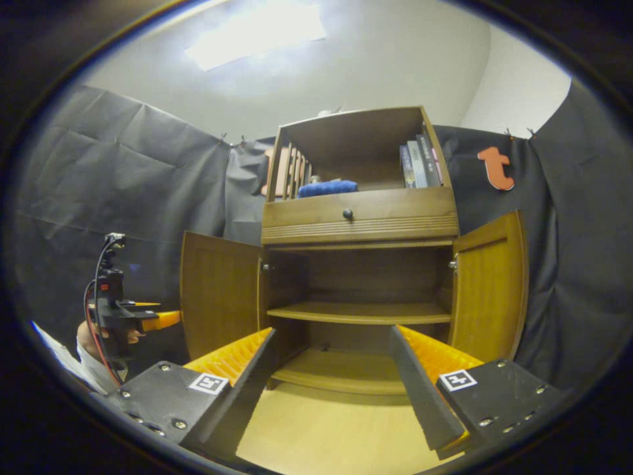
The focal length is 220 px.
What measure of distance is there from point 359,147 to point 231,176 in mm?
704

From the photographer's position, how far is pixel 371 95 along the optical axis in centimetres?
200.5

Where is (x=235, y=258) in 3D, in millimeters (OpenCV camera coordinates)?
(-216, 61, 533)

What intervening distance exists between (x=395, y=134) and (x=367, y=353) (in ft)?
3.562

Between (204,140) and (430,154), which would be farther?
(204,140)

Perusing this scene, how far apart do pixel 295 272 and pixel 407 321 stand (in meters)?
0.488

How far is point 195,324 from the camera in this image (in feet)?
1.248

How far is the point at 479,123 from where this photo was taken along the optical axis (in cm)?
150.7

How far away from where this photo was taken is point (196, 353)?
0.355 meters

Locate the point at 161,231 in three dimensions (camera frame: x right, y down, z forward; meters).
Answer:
(-0.685, -0.036, 0.755)

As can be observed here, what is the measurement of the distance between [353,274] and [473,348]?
638 mm

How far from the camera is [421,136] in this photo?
645mm

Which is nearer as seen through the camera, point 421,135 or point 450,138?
point 421,135

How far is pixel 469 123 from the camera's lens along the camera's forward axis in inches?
68.15

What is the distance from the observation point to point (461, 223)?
794 millimetres

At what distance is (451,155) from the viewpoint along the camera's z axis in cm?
86.8

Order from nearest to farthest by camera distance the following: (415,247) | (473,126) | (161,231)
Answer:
(415,247) → (161,231) → (473,126)

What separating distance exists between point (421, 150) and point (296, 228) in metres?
0.545

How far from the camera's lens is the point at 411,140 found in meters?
0.800

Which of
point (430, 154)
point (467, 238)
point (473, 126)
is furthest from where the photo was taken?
point (473, 126)

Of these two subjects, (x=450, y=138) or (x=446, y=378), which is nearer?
(x=446, y=378)

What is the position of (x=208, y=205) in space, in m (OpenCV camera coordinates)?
(-0.527, -0.177, 0.922)

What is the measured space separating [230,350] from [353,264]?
0.812 m
